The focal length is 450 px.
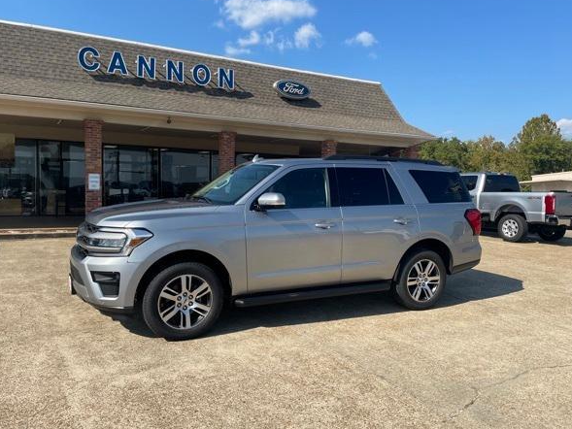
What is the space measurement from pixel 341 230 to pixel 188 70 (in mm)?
11719

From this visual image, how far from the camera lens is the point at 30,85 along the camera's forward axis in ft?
38.5

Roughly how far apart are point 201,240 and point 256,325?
1222 mm

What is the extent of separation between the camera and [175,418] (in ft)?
9.89

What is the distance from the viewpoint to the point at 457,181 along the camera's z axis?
21.1ft

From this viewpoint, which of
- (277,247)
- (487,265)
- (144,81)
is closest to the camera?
(277,247)

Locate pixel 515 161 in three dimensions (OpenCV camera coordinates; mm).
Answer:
(30418, -7026, 60864)

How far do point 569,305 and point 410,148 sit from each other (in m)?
12.1

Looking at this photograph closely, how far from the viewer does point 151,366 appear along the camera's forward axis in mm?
3823

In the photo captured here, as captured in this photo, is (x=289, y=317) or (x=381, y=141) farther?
(x=381, y=141)

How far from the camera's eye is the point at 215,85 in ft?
50.2

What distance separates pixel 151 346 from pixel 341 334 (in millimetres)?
1933

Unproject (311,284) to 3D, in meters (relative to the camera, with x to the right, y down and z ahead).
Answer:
(0.28, 0.79, 5.09)

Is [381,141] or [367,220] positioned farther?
[381,141]

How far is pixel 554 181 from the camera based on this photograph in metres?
49.3

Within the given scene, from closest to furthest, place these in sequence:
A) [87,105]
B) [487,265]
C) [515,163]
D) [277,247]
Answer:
[277,247]
[487,265]
[87,105]
[515,163]

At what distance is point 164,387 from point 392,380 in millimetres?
1818

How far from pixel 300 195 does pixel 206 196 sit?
1163mm

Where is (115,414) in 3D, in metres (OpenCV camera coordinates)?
(-1.16, 1.36, 3.04)

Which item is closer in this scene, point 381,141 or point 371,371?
point 371,371

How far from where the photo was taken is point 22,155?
50.3ft

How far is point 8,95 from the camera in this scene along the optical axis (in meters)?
10.7

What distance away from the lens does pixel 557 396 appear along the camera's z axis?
3.52 meters
